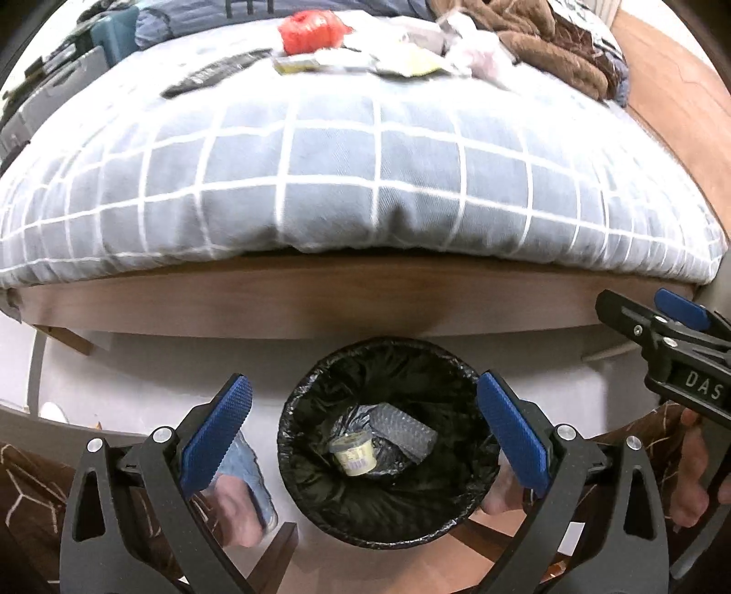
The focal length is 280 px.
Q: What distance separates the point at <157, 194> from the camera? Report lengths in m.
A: 0.126 meters, roughly.
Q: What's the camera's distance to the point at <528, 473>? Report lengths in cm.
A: Roughly 6.1 centimeters.
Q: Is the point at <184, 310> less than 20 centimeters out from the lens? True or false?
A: False
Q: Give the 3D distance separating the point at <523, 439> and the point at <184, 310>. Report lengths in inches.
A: ~12.2 inches
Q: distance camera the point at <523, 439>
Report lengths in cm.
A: About 6.9 centimeters.
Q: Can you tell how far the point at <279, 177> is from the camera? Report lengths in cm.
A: Somewhere near 12.7 centimeters.
